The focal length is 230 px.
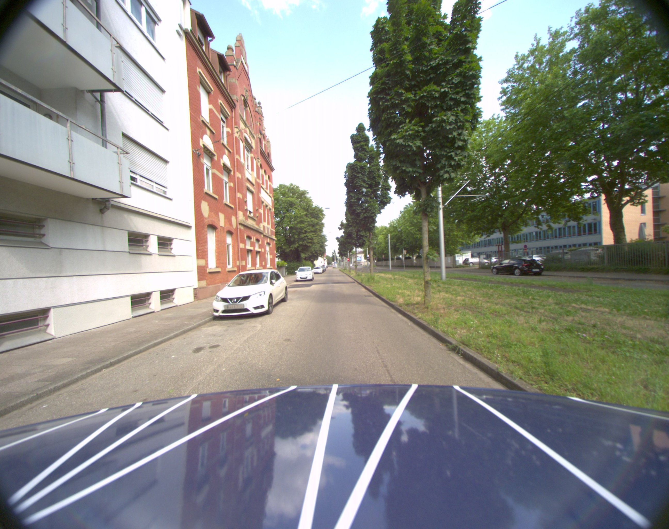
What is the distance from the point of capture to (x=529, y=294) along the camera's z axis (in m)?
9.17

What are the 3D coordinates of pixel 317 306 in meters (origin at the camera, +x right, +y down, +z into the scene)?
(-0.76, 1.60, 9.62)

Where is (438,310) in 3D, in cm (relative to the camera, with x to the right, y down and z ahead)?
(293, 124, 669)

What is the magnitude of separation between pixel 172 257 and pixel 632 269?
2655 cm

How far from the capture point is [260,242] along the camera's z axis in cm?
2069

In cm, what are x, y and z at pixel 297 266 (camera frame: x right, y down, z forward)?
(-709, -16, 4363)

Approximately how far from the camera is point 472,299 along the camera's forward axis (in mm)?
8828

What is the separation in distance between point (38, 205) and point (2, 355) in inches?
124

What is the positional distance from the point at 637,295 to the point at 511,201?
1671 cm

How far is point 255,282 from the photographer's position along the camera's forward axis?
10346 millimetres

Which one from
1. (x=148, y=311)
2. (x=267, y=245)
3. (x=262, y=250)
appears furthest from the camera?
(x=267, y=245)

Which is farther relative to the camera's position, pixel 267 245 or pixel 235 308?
pixel 267 245

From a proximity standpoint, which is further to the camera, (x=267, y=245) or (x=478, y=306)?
(x=267, y=245)

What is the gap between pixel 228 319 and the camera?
6973 mm

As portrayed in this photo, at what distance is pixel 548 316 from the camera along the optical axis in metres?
5.90

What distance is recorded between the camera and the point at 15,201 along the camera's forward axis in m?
4.85

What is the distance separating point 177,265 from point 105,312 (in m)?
3.48

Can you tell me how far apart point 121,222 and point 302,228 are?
112 feet

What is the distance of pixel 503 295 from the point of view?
932cm

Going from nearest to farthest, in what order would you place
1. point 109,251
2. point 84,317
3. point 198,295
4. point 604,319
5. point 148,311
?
point 604,319, point 84,317, point 109,251, point 148,311, point 198,295

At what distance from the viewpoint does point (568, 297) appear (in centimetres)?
829

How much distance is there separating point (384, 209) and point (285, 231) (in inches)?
1091

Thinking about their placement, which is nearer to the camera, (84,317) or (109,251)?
(84,317)
